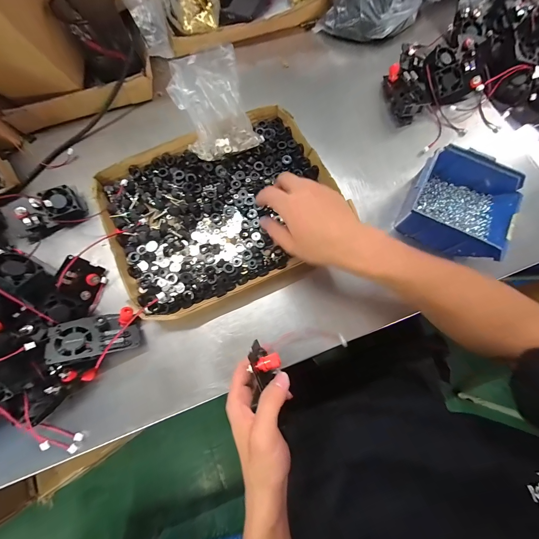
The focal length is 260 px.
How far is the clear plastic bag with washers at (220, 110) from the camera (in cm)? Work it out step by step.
Edge pixels: (194, 54), (227, 154)
True span ≈ 14.2 cm
Span in pixels = √((227 − 194)² + (154 − 54)²) = 105 px
Distance = focal length × true span ÷ span in pixels = 260 × 14.2 ÷ 105 = 35.2 cm
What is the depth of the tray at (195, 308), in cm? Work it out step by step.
Edge pixels: (113, 255), (328, 170)
True span ≈ 34.2 cm
Span in pixels = √((328 − 113)² + (255 − 170)²) = 231 px
Distance = focal length × true span ÷ span in pixels = 260 × 34.2 ÷ 231 = 38.5 cm
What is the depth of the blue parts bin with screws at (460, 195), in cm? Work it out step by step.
Edge pixels: (407, 195), (509, 237)
True span ≈ 15.9 cm
Span in pixels = √((509 − 407)² + (237 − 195)²) = 110 px
Distance = focal length × true span ÷ span in pixels = 260 × 15.9 ÷ 110 = 37.6 cm
